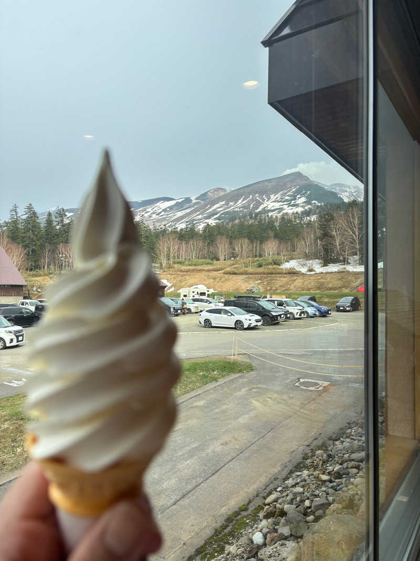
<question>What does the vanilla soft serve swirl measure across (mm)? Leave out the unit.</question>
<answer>63</answer>
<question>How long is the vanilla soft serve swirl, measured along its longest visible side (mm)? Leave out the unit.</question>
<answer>143</answer>
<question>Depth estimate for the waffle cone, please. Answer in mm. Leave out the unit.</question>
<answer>236</answer>
